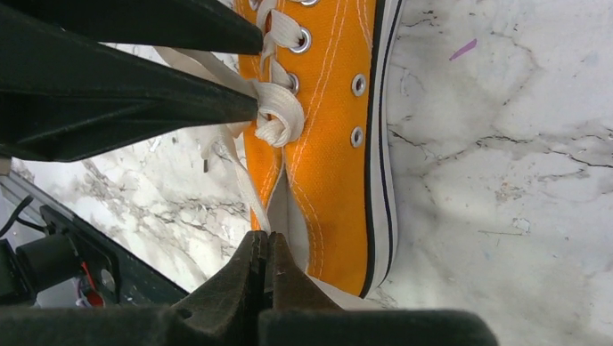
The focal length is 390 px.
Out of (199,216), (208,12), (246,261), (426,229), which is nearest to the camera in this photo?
(246,261)

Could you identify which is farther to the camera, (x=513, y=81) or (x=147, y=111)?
(x=513, y=81)

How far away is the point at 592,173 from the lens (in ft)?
0.485

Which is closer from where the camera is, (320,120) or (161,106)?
(161,106)

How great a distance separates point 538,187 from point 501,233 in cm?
2.6

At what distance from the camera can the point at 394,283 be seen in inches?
8.35

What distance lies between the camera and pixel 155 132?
0.139 m

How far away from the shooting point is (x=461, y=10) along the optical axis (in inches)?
6.29

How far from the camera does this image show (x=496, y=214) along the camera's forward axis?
0.563 feet

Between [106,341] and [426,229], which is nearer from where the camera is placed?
[106,341]

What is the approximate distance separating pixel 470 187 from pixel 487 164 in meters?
0.012

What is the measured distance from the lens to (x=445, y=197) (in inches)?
7.20

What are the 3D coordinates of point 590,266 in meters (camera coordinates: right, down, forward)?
(0.111, 0.037, 0.156)

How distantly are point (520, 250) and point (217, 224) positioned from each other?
0.204 m

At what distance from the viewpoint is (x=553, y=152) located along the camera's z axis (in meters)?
0.153

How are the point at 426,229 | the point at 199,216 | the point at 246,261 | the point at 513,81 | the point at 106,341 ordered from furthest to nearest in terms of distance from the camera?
the point at 199,216, the point at 426,229, the point at 513,81, the point at 246,261, the point at 106,341

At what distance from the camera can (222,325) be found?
0.060 m

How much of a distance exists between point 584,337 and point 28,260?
513 mm

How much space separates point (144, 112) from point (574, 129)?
0.155 meters

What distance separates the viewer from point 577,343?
6.52 inches

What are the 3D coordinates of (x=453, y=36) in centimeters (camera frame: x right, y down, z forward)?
(6.0, -5.6, 16.4)

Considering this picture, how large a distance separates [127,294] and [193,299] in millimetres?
419

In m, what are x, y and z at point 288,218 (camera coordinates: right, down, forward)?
(-0.008, 0.019, 0.159)
